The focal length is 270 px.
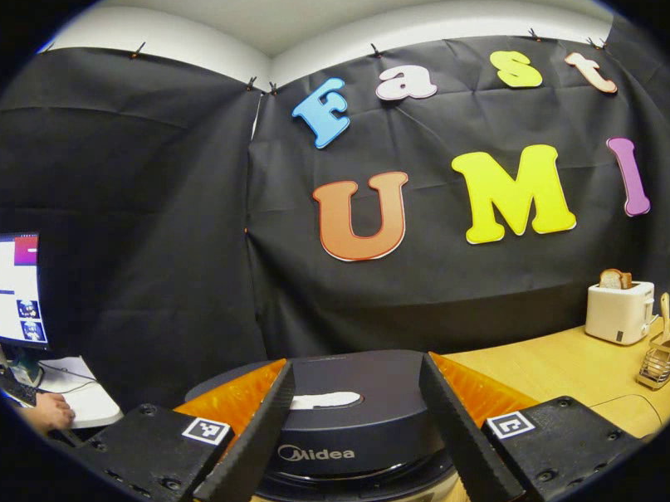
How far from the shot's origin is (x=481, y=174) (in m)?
0.611

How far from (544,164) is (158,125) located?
1.198 meters

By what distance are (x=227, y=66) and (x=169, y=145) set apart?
743mm

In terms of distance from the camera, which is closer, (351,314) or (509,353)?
(509,353)

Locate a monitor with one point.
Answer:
(3, 288)

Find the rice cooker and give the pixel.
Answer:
(360, 435)

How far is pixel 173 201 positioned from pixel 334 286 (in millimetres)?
602

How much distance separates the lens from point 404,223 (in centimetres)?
71.4

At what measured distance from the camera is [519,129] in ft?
1.788

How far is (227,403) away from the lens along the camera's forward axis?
0.089 metres

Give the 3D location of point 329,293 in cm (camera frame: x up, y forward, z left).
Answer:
(-14.2, 76.8, 1.8)

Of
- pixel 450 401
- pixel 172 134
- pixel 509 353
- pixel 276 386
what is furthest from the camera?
pixel 172 134

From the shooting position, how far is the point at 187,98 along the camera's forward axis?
70.8 cm

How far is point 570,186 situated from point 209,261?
3.645ft

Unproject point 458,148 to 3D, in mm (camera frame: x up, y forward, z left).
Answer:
(333, 640, -346)

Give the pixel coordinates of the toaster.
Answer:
[619, 312]

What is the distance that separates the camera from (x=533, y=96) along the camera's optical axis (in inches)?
19.93

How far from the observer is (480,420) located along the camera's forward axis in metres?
0.065

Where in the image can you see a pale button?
[325,400]

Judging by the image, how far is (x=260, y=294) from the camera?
86.4 cm

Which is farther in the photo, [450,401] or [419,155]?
[419,155]
